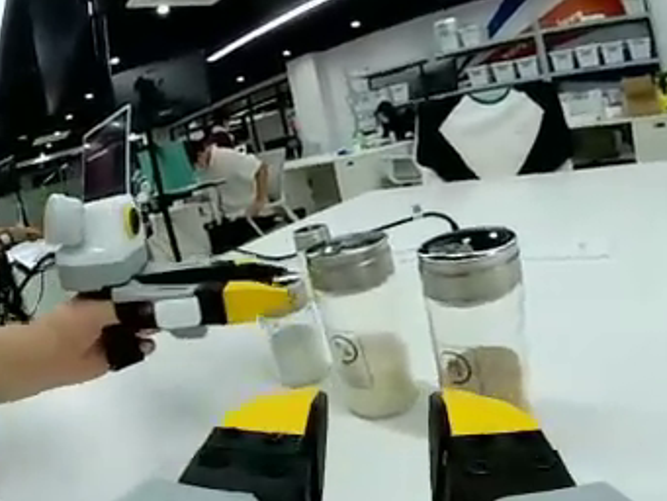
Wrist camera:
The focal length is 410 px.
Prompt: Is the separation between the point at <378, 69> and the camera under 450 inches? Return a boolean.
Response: true

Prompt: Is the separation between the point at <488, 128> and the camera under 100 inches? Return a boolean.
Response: true

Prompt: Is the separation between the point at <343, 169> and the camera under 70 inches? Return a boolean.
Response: false

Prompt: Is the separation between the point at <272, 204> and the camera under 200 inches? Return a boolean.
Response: true

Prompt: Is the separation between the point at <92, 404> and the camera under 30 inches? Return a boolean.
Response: true

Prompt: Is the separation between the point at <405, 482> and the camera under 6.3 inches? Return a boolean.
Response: false

